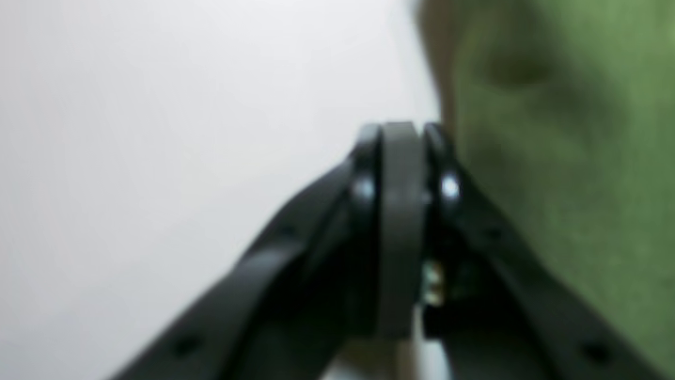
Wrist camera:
please estimate depth for point <133, 19>
A: 12.3 centimeters B: 6.0 centimeters C: 2.9 centimeters
A: 12.3 centimeters
Estimate depth: point <148, 48>.
A: 12.4 centimeters B: 52.3 centimeters C: 6.1 centimeters D: 25.5 centimeters
A: 12.4 centimeters
what depth is point <65, 330> at
A: 19.4 centimeters B: 13.1 centimeters C: 28.7 centimeters
B: 13.1 centimeters
Find the depth of point <442, 21>.
A: 8.1 centimeters B: 20.3 centimeters C: 12.8 centimeters
C: 12.8 centimeters
Point <174, 289> from point <442, 21>, distance?
A: 19.9 centimeters B: 9.5 centimeters C: 41.8 centimeters
B: 9.5 centimeters
As seen in the photo, which lies farther from the camera: point <447, 202> or point <290, 152>?
A: point <290, 152> B: point <447, 202>
A: point <290, 152>
